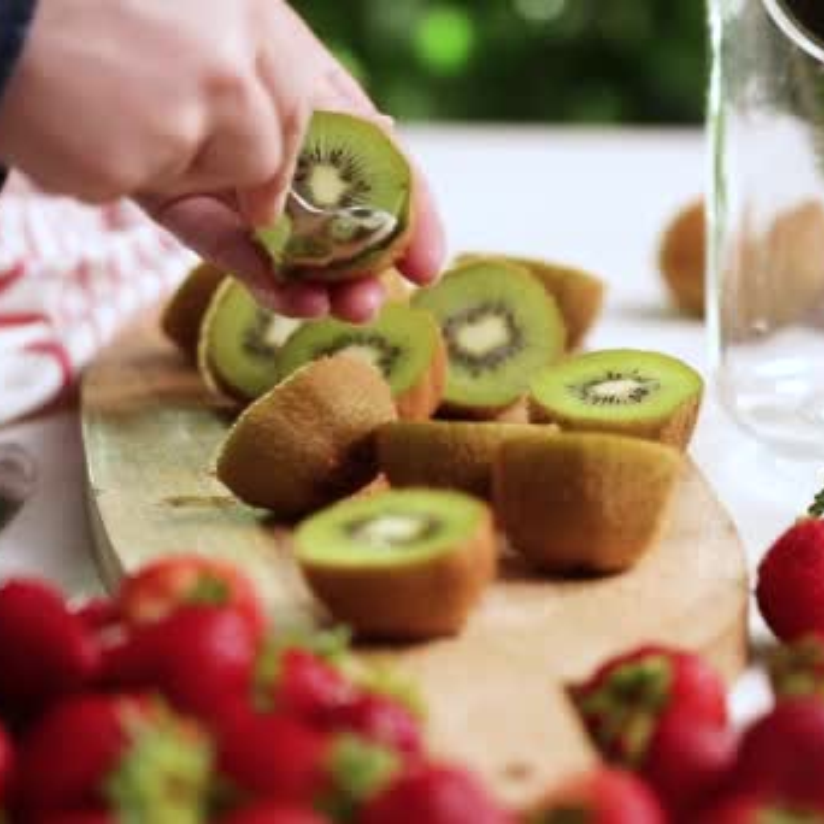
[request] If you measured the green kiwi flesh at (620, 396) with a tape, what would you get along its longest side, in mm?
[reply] 50 millimeters.
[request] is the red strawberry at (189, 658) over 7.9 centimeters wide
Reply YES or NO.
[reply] NO.
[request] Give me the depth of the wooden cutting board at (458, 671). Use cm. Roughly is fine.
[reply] 89 centimeters.
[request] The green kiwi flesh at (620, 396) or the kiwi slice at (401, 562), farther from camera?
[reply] The green kiwi flesh.
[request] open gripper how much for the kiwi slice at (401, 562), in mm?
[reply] 50 millimeters.
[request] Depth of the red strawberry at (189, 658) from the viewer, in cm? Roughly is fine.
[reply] 81 centimeters.
